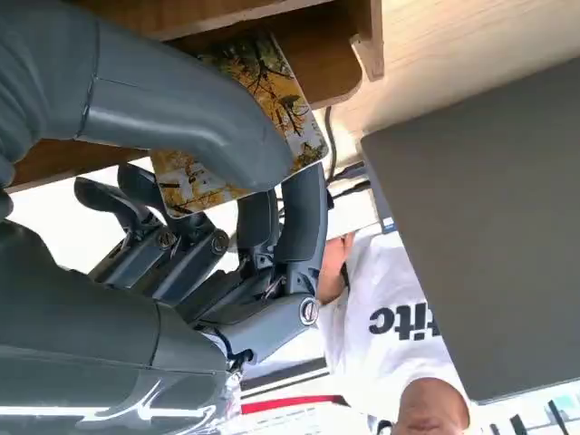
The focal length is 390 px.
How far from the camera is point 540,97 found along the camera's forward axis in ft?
1.10

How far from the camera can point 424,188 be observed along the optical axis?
1.033 ft

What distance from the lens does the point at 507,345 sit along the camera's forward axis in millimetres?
220

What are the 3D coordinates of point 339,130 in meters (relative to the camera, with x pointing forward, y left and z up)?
(0.376, -0.047, 0.083)

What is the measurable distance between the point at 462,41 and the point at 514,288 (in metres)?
0.20

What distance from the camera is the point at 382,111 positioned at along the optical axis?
364mm

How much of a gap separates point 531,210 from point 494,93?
0.14m

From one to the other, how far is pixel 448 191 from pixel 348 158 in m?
0.13

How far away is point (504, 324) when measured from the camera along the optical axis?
22.8 cm

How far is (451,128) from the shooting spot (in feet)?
1.15

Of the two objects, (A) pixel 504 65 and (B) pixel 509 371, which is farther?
(A) pixel 504 65

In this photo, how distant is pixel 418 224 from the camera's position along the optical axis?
295 millimetres

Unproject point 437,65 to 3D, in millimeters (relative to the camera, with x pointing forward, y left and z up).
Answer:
(327, -122, 126)

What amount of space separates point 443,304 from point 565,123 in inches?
7.25

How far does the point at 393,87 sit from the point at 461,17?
0.233 feet

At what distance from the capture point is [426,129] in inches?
14.23

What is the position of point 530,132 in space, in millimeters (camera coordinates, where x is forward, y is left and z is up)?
(315, -192, 68)

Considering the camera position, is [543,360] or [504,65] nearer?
[543,360]

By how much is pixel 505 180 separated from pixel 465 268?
0.08 metres

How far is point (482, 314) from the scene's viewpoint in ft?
0.77
